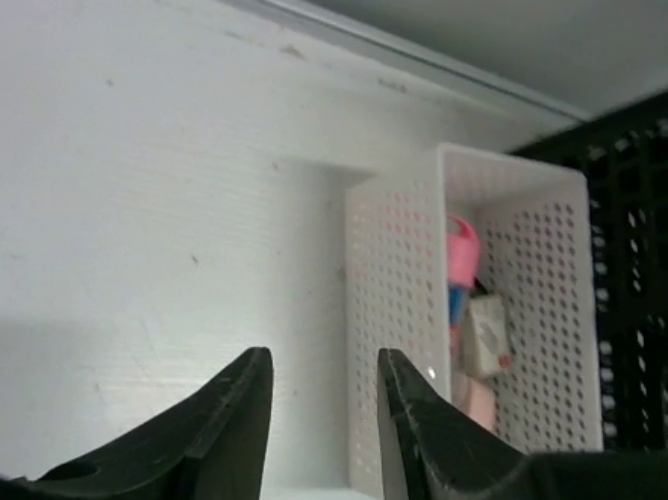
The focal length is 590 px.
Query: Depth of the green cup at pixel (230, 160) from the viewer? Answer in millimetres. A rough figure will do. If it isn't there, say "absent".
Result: absent
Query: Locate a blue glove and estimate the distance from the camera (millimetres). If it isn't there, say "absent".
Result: absent
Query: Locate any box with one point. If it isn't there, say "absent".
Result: (402, 305)
